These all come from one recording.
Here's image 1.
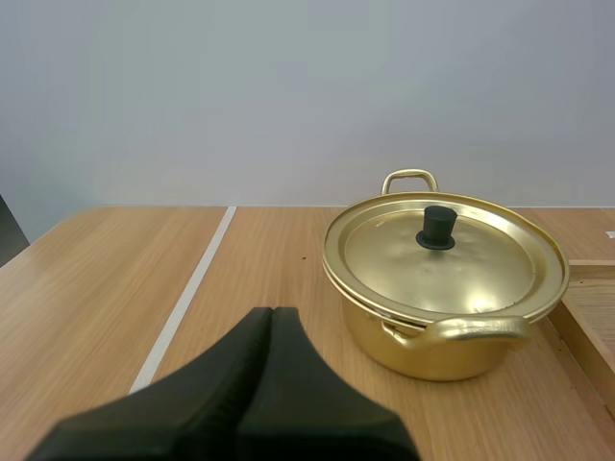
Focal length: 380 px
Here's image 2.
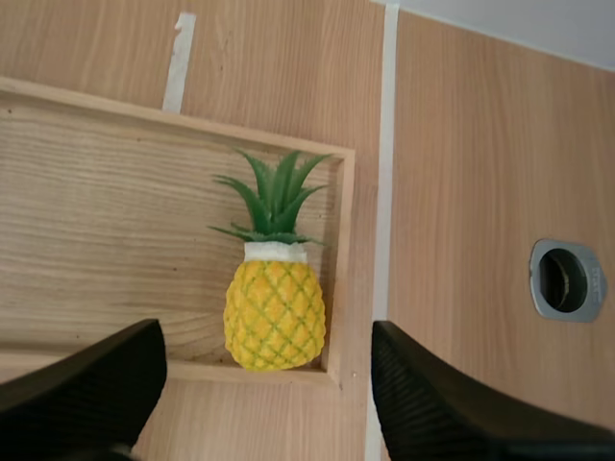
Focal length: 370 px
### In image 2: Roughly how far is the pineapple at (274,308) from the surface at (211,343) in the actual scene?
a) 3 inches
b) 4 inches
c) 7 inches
a

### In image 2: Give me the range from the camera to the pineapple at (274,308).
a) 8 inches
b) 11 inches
a

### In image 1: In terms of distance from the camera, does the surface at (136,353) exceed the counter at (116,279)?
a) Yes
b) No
b

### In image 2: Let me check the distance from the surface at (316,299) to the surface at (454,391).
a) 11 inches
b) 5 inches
b

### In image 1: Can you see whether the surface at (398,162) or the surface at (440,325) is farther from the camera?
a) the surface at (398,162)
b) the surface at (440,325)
a

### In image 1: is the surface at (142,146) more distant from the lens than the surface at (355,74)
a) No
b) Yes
b

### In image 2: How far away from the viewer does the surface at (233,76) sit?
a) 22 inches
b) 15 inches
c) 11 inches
c

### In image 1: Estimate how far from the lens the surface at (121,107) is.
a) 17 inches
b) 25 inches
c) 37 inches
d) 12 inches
a

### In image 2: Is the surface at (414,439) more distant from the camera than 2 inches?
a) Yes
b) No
a

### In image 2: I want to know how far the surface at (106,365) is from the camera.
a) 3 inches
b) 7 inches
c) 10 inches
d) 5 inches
a

